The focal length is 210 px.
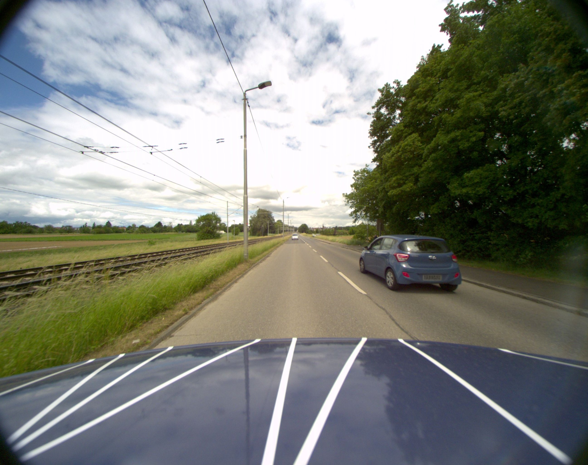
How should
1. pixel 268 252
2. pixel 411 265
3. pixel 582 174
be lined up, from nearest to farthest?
pixel 411 265 → pixel 582 174 → pixel 268 252

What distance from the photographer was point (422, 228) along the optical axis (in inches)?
670

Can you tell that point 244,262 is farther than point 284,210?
No

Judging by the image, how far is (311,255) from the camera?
15250 mm

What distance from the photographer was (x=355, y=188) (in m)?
24.7

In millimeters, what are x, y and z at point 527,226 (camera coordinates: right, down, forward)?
(8661, -320, 7686)

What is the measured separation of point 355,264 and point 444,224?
7.05 m

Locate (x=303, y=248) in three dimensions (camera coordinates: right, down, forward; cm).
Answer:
(90, 147, 2197)

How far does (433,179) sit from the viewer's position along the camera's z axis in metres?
9.76

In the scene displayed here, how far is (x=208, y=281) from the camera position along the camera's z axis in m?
6.19

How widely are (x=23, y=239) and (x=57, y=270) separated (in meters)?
105

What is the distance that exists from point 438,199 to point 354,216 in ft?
37.8

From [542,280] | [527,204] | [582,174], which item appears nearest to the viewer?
[582,174]

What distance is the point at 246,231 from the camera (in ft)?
33.7

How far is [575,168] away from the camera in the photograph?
594 cm

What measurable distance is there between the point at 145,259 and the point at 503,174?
19.5m

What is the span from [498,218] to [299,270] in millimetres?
9749

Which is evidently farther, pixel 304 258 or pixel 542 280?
pixel 304 258

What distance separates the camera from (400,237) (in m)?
21.4

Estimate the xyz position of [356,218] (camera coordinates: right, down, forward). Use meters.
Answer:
(6.89, -1.86, 23.07)

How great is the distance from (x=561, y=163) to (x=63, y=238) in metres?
117

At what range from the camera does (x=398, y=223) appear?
19.5 metres

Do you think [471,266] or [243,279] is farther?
[243,279]
